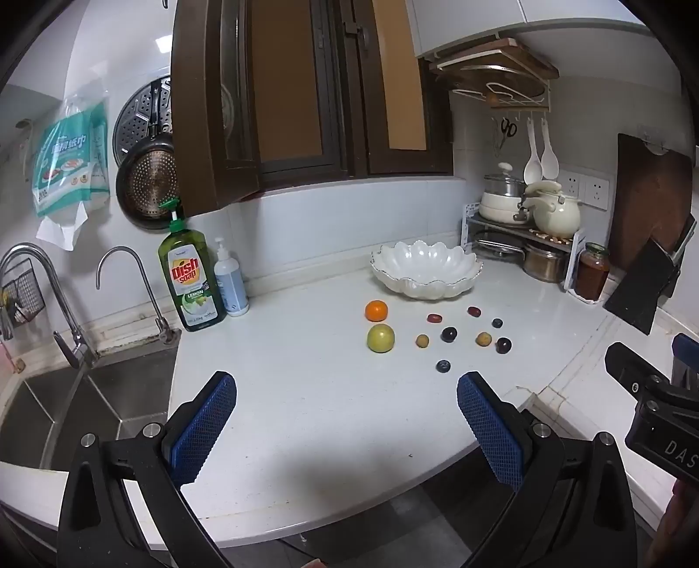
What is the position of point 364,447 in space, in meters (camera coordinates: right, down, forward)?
(0.022, 0.186, 0.294)

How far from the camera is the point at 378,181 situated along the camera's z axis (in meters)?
0.714

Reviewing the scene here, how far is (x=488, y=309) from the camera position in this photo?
0.542 meters

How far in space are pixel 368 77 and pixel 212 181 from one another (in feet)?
2.059

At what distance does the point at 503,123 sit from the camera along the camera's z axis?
0.629 metres

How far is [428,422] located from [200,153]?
0.478 m

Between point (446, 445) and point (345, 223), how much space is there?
1.970 feet

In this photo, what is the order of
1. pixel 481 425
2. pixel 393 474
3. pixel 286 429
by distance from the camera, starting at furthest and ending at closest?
1. pixel 286 429
2. pixel 393 474
3. pixel 481 425

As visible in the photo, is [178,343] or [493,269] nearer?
[178,343]

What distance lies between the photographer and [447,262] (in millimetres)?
715

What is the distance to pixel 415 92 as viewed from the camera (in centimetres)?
70.3

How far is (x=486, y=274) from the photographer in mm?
703

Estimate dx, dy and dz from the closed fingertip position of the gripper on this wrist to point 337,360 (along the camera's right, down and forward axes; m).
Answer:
(-0.015, 0.073, 0.317)

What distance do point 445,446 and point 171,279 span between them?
1.898ft

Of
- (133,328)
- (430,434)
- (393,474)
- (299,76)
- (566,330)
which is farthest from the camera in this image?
(299,76)

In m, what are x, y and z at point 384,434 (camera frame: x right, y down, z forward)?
(0.048, 0.176, 0.308)

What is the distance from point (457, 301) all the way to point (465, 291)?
0.190ft

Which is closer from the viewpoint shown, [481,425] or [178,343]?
[481,425]

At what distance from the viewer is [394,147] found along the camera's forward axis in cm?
75.6

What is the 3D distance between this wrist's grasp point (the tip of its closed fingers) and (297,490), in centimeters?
22.2

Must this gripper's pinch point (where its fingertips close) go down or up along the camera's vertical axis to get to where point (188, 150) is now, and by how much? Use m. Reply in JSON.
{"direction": "up", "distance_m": 0.239}

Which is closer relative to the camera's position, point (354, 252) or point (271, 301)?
point (271, 301)

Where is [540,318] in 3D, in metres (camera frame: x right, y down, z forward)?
(0.433, 0.048, 0.486)

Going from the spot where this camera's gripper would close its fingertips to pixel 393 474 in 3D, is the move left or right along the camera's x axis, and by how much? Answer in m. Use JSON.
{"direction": "right", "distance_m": 0.054}

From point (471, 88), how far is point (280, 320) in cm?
79.9

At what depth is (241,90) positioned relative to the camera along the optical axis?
0.437m

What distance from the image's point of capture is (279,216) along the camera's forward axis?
642 mm
